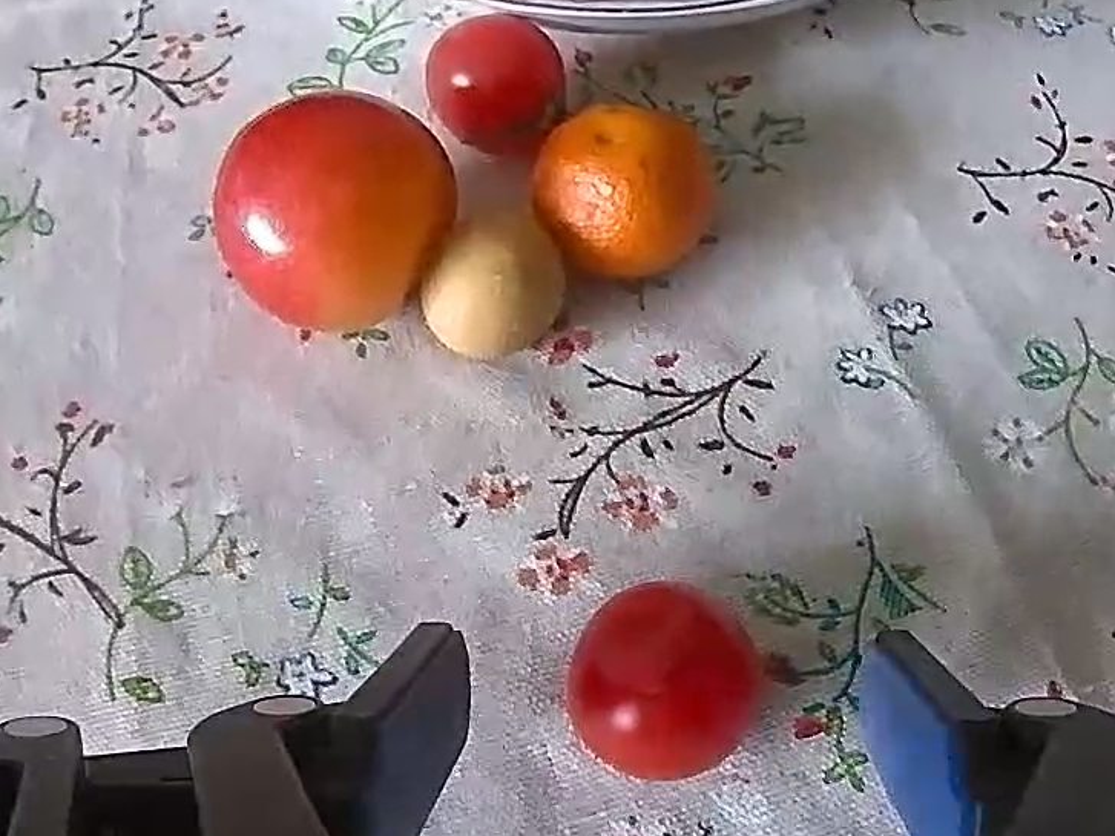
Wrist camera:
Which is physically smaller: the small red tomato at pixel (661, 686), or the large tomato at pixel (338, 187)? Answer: small red tomato
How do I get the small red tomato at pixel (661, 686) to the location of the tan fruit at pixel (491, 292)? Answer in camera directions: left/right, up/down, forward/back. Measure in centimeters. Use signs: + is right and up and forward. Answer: (-2.9, +5.4, +4.5)
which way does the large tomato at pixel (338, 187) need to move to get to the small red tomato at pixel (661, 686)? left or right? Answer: right
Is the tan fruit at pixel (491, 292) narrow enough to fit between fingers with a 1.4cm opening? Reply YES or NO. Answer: NO
